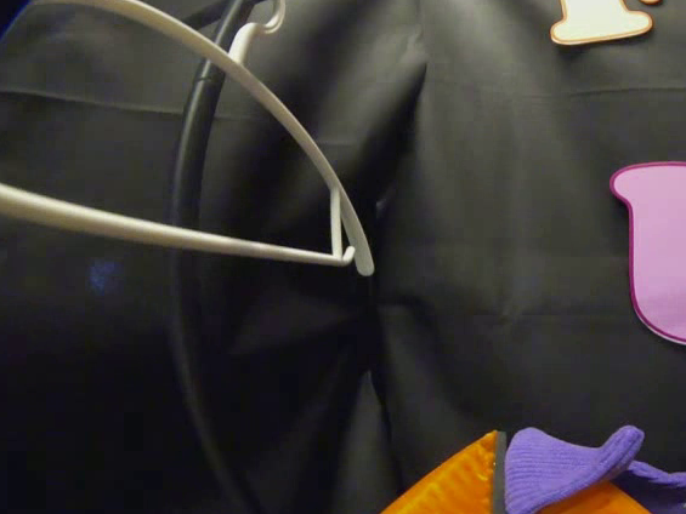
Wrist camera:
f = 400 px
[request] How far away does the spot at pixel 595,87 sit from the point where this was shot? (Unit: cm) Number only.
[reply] 39.9
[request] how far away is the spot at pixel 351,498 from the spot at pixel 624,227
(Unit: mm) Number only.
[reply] 564
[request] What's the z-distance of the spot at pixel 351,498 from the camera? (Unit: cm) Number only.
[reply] 45.7
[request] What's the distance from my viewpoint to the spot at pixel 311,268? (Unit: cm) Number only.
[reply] 44.6
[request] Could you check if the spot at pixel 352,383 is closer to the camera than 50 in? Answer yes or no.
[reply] yes
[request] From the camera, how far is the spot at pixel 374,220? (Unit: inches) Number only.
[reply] 20.7
